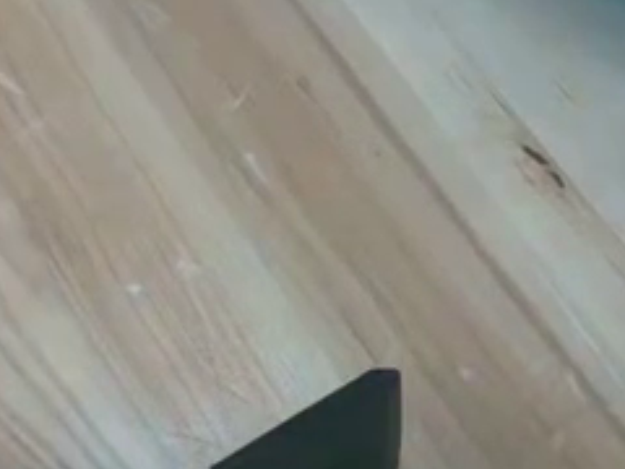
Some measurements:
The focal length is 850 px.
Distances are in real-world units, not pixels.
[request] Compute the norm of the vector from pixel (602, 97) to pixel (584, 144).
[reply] 1.6 cm
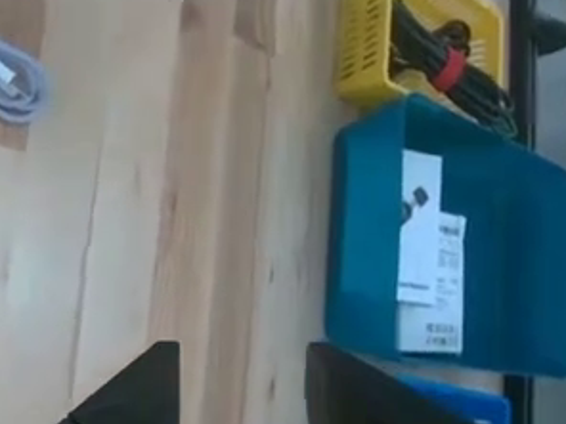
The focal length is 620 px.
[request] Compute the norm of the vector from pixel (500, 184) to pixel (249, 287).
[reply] 30.8 cm
